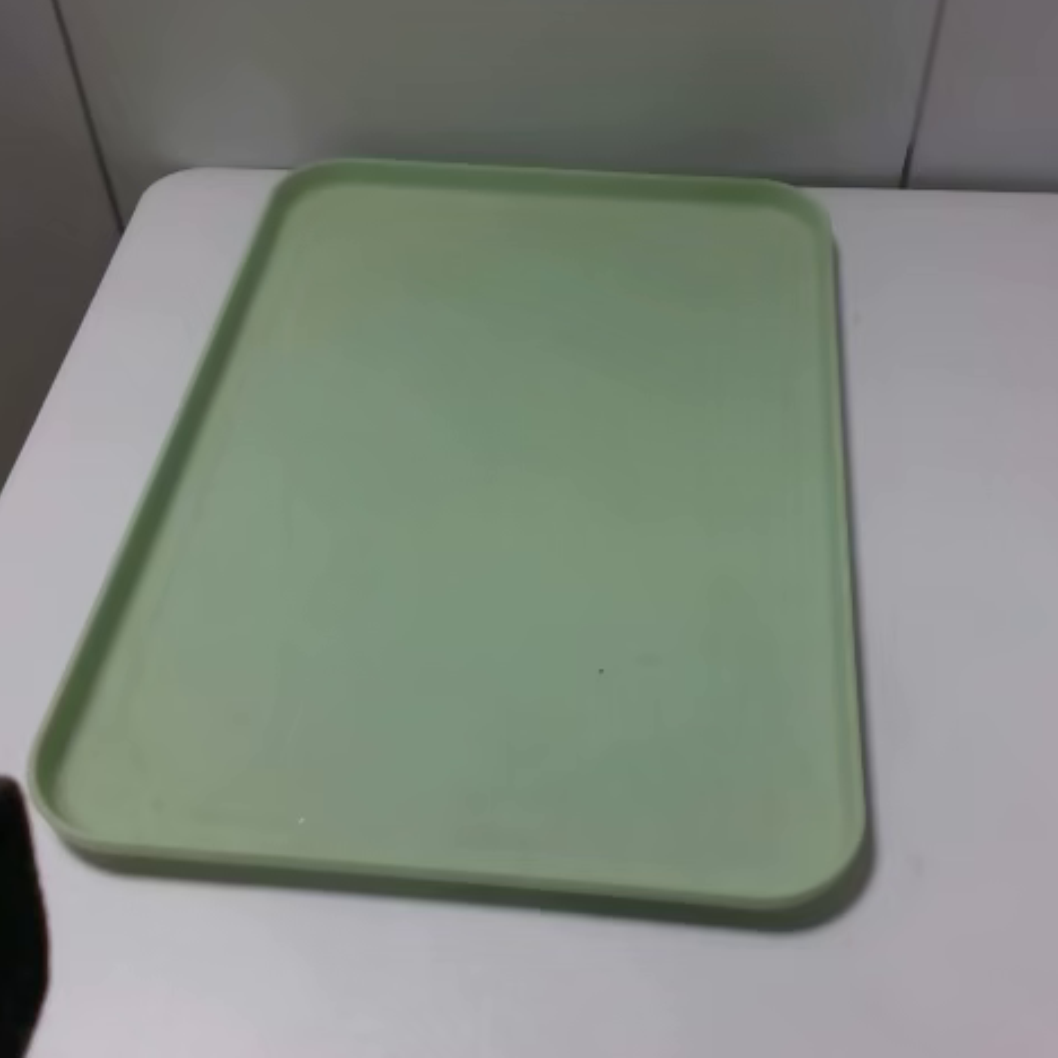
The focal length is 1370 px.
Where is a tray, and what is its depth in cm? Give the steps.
Location: (493, 539)
Edges: (146, 498), (850, 562)
Size in the image = √((850 - 146)² + (562 - 498)²) = 707 px
Real size ≈ 26.9 cm
Depth = focal length · real size / size in the image = 1370 · 26.9 / 707 = 52.1 cm
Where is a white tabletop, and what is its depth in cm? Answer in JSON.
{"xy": [1038, 539], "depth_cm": 52.4}
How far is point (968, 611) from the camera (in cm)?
50.0
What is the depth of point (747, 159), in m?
0.667
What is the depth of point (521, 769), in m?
0.454
